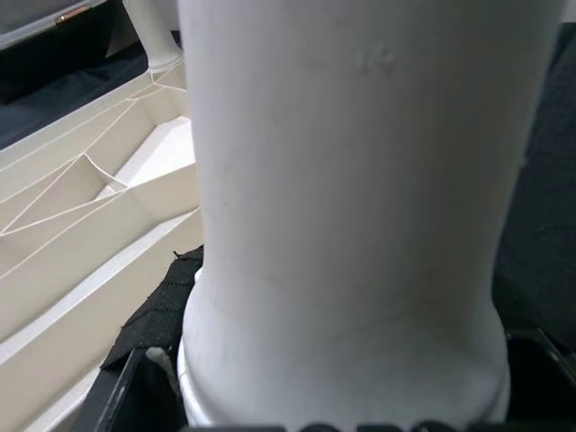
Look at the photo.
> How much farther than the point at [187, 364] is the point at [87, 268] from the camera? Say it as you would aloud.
one hundred fifty-five millimetres
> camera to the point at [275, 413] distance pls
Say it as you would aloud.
fifty-seven millimetres
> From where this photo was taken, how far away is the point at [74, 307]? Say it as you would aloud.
one hundred seventy-nine millimetres
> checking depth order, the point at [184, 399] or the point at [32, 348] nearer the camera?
the point at [184, 399]
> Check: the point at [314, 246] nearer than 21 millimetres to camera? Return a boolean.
false
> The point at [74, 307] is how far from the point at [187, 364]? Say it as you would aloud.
one hundred forty-eight millimetres
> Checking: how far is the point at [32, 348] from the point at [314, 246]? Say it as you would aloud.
one hundred seventy-five millimetres
